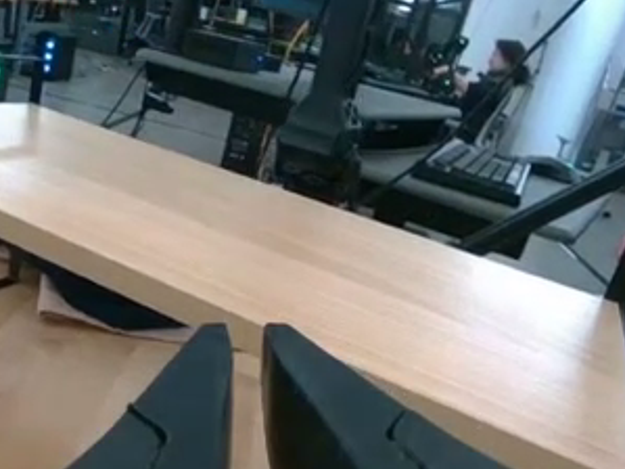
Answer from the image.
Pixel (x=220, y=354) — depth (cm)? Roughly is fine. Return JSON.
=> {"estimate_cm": 9}
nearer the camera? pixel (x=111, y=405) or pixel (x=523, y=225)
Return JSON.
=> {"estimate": "pixel (x=111, y=405)"}
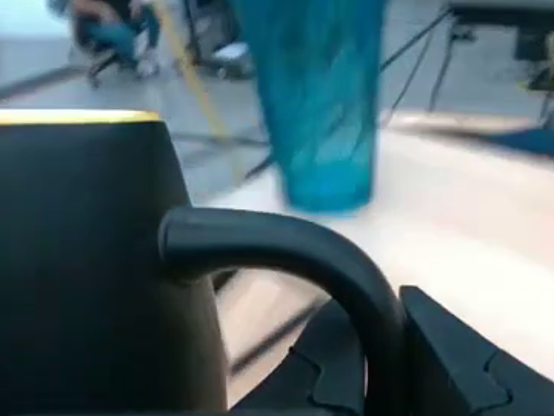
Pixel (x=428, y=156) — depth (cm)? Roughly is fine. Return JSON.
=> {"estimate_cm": 39}
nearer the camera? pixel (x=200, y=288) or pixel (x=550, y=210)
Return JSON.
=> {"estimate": "pixel (x=200, y=288)"}
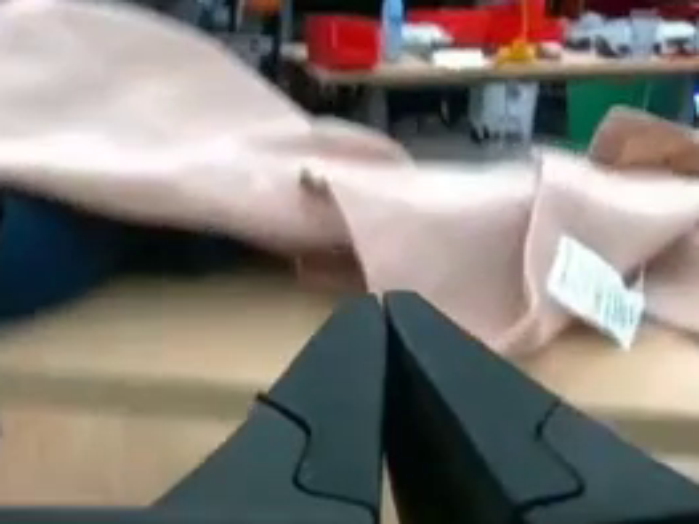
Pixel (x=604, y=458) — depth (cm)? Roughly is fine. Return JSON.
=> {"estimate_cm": 7}
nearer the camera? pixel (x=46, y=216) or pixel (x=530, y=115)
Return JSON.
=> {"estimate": "pixel (x=46, y=216)"}
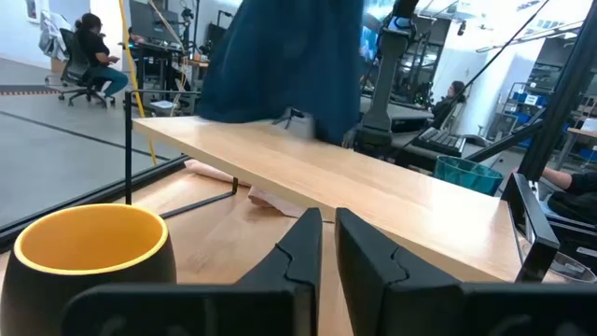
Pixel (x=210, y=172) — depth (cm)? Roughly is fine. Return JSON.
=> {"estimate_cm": 58}
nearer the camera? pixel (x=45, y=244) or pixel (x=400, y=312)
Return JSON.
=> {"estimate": "pixel (x=400, y=312)"}
